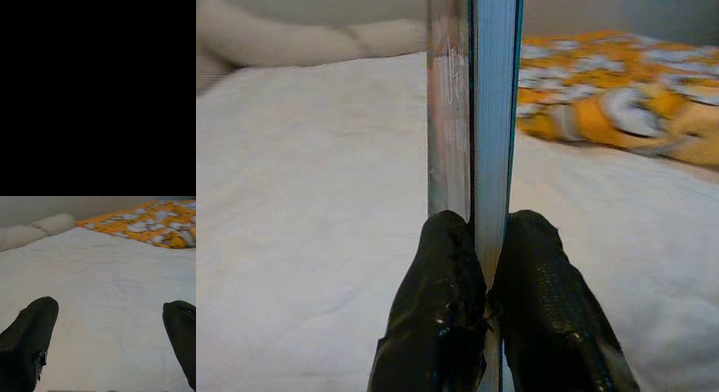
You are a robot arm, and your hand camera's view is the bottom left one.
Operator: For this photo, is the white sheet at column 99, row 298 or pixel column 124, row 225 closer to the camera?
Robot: The white sheet at column 99, row 298.
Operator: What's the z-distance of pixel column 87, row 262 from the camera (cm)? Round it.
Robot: 71 centimeters.
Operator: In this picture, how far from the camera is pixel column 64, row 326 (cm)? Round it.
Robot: 41 centimeters.
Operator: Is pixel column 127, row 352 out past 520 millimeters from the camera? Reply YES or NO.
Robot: NO.
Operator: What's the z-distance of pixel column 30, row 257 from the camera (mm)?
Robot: 862 millimeters.
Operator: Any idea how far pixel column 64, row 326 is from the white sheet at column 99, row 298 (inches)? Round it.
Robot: 5 inches.
